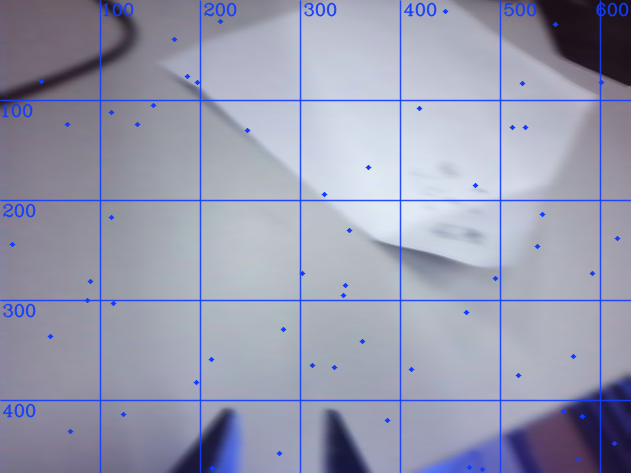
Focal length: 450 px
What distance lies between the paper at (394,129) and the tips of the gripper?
21.4 centimeters

